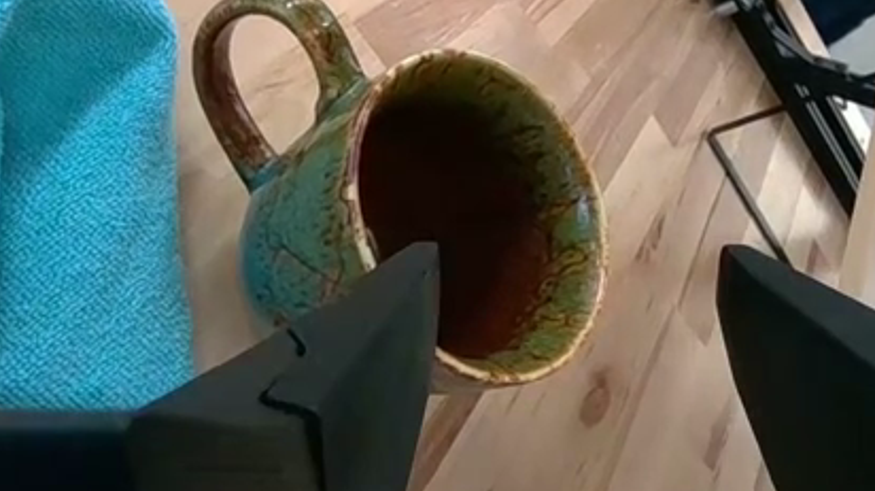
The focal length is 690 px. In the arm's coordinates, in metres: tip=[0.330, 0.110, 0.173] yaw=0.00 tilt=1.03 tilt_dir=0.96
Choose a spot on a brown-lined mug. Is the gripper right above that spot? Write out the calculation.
Brown-lined mug: at (436, 160)
Spot straight below the gripper: (174, 385)
Offset right in the picture ~ 0.055 m
Offset up in the picture ~ 0.080 m
Picture right, in the arm's axes = (cos(yaw), sin(yaw)) = (cos(0.00), sin(0.00)) = (1.000, 0.000)
Picture up, in the arm's axes = (-sin(yaw), cos(yaw)) = (0.000, 1.000)
Move = offset right * picture right + offset up * picture up = 0.055 * (1.000, 0.000) + 0.080 * (0.000, 1.000) = (0.055, 0.080) m
New position = tip + move = (0.330, 0.110) + (0.055, 0.080) = (0.385, 0.190) m
Length of the move = sqrt(0.055**2 + 0.080**2) = 0.097 m
Lined up (within 0.02 m)? 0.097 >= 0.02, so no
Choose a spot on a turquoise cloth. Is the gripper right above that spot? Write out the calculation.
Turquoise cloth: at (18, 309)
Spot straight below the gripper: (174, 385)
Offset right in the picture ~ -0.054 m
Offset up in the picture ~ 0.014 m
Picture right, in the arm's axes = (cos(yaw), sin(yaw)) = (cos(0.00), sin(0.00)) = (1.000, 0.000)
Picture up, in the arm's axes = (-sin(yaw), cos(yaw)) = (0.000, 1.000)
Move = offset right * picture right + offset up * picture up = -0.054 * (1.000, 0.000) + 0.014 * (0.000, 1.000) = (-0.054, 0.014) m
New position = tip + move = (0.330, 0.110) + (-0.054, 0.014) = (0.276, 0.124) m
Length of the move = sqrt((-0.054)**2 + 0.014**2) = 0.056 m
Lined up (within 0.02 m)? 0.056 >= 0.02, so no
